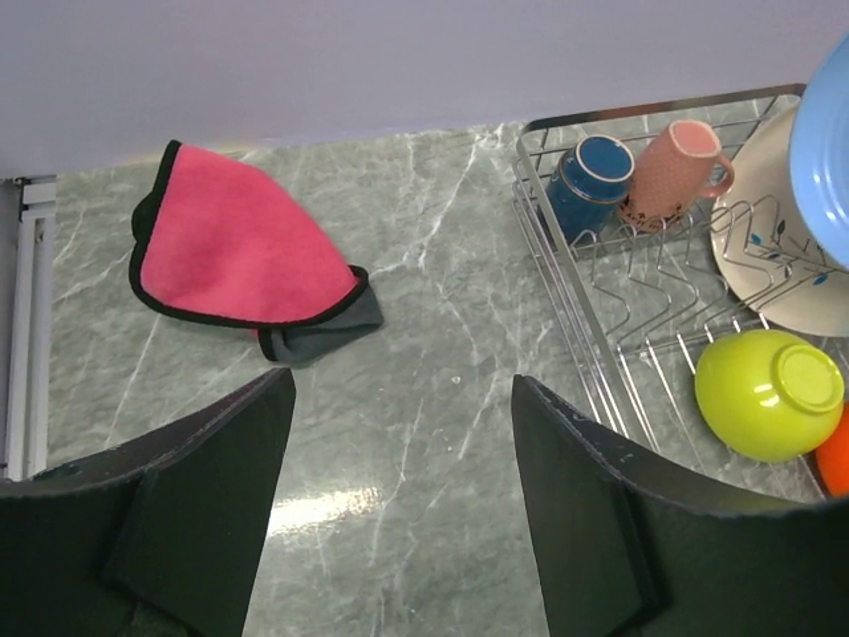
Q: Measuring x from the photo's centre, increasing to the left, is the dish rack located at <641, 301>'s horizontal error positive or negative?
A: negative
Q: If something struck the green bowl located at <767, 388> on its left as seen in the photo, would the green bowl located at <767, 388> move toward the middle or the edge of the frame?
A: the edge
